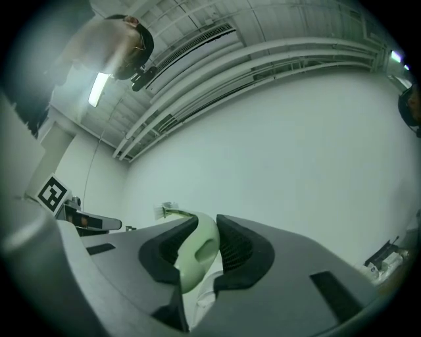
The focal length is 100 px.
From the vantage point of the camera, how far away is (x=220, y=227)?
0.318ft

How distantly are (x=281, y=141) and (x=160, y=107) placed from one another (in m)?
1.481

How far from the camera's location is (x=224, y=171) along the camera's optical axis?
78.1cm

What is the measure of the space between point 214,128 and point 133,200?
5.749 feet

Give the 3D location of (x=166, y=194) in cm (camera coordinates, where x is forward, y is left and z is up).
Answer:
(103.6, 47.8, -31.3)

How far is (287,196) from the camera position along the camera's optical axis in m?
0.480

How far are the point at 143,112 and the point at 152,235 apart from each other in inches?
82.31

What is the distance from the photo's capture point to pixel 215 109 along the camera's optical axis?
1.208 metres

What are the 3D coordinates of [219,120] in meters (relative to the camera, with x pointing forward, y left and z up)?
(1.083, -0.123, 0.539)

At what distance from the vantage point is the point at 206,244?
0.086 metres

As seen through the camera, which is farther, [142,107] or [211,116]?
[142,107]

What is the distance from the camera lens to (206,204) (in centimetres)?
74.7

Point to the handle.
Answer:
[197, 253]

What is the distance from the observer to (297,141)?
1.832ft

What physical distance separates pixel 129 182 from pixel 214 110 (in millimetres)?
2229

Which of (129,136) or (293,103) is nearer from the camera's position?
(293,103)

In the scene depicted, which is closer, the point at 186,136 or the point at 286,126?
the point at 286,126

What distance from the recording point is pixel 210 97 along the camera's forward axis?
115.9 centimetres
